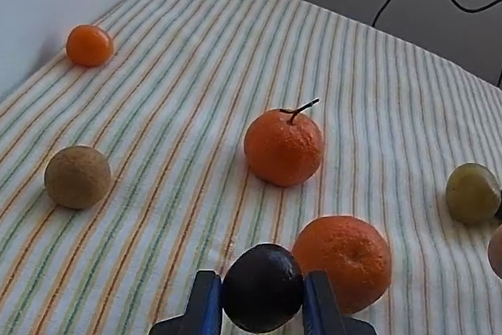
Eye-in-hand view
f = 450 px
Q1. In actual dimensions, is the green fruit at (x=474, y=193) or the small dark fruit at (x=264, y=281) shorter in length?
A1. the small dark fruit

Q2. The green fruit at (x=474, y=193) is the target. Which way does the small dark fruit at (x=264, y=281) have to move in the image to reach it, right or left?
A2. right

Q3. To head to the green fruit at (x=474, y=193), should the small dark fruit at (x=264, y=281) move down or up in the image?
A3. up

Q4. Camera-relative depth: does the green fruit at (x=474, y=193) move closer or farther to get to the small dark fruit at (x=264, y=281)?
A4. closer

